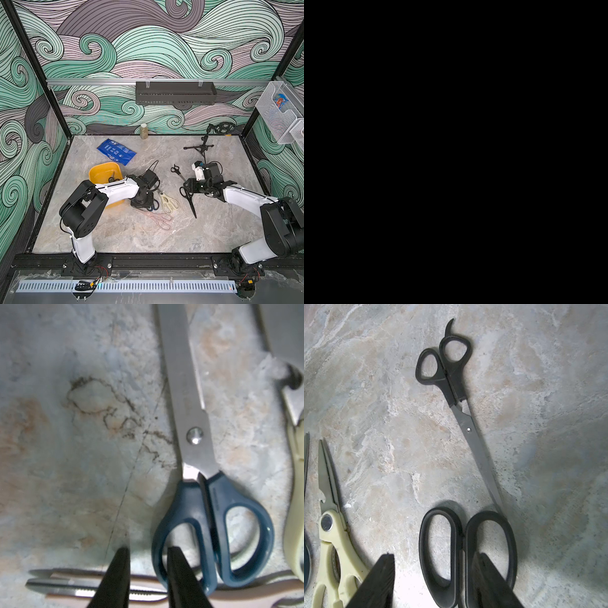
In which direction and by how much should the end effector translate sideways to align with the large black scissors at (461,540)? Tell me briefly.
Something like 0.02 metres right.
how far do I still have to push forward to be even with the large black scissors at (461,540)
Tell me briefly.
Something like 0.04 metres.
